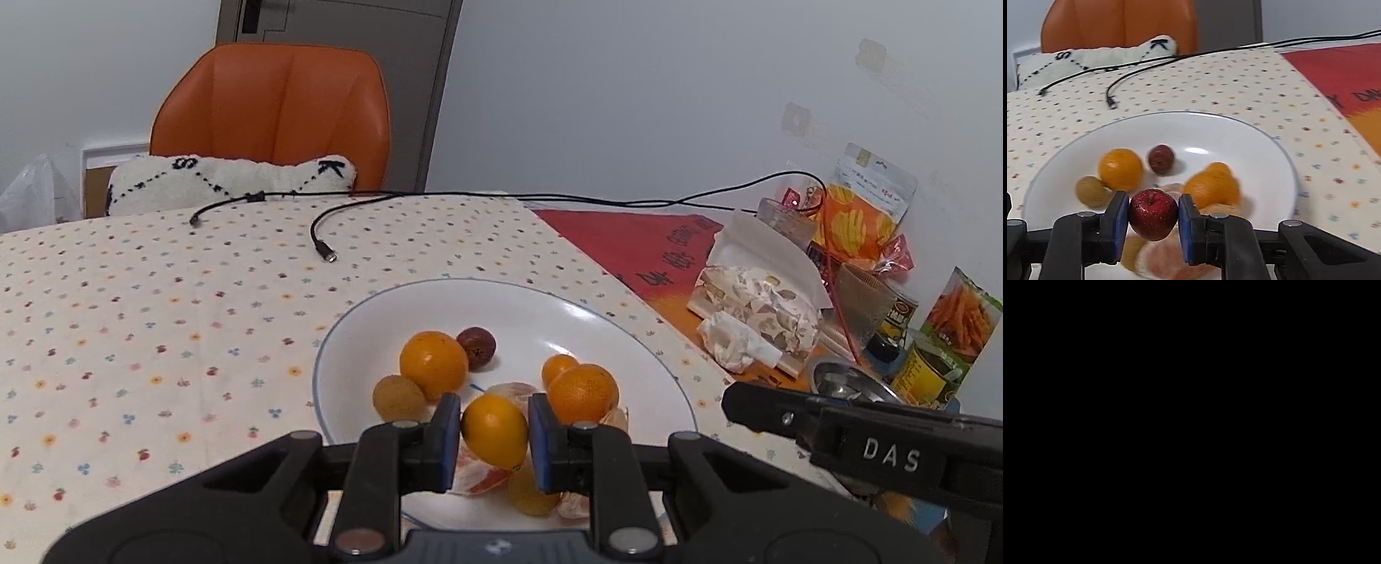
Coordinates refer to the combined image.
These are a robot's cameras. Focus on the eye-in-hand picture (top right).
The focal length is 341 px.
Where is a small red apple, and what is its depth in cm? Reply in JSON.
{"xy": [1153, 214], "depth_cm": 12.5}
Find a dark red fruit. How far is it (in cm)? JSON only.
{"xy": [1161, 158], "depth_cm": 29.9}
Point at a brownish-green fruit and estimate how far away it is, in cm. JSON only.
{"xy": [1092, 192], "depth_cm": 27.3}
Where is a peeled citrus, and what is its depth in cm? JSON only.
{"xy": [1169, 266], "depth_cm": 19.2}
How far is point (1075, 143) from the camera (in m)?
0.32
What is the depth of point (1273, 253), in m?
0.09
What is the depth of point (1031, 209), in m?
0.24
